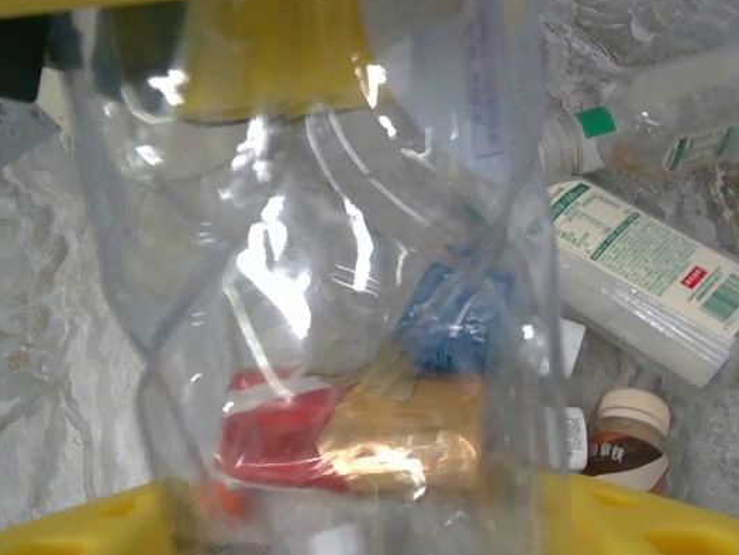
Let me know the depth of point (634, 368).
12.2 inches
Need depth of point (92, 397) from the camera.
14.9 inches
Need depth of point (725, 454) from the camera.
10.9 inches
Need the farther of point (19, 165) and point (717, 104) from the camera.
point (19, 165)
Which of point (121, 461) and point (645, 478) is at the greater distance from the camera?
point (121, 461)
